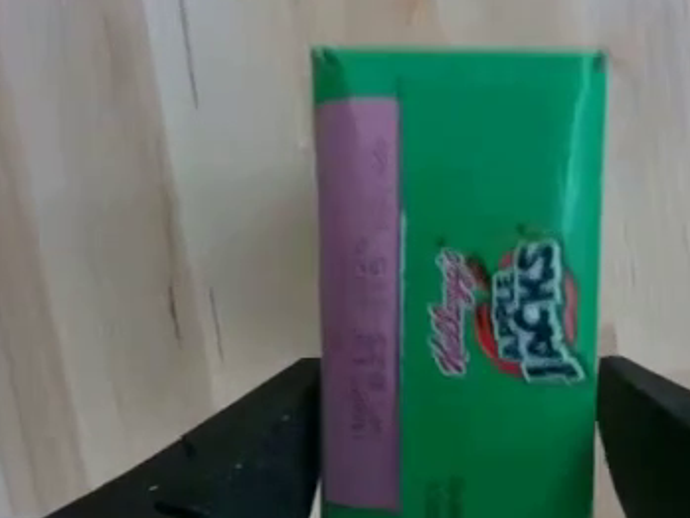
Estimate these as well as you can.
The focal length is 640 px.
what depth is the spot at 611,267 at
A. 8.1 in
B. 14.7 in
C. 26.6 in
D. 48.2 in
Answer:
A.
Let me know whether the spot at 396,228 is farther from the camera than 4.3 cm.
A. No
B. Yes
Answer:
B.
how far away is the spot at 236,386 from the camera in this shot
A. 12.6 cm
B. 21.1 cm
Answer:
B.
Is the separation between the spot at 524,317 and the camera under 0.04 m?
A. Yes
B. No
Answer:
B.
